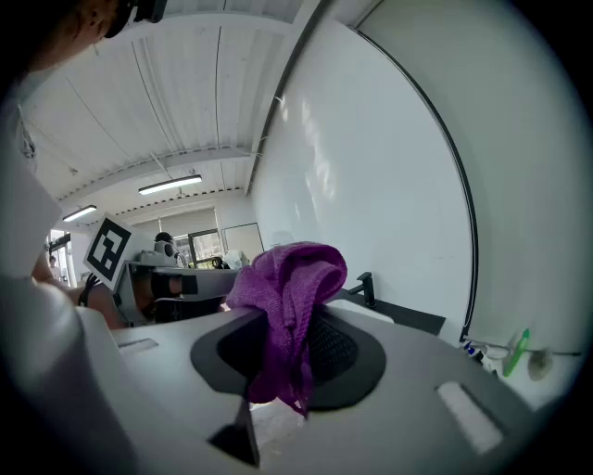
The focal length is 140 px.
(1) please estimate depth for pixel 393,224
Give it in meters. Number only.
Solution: 0.60
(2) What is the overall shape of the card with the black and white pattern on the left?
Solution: Square
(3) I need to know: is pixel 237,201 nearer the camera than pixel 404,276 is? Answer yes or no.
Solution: no
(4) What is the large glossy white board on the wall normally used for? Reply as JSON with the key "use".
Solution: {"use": "writing and drawing on with dry-erase markers"}
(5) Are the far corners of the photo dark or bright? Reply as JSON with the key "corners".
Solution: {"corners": "dark"}
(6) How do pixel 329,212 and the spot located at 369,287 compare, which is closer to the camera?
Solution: spot located at 369,287
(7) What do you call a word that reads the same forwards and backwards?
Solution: A palindrome
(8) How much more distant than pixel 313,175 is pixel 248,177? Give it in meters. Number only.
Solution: 2.06
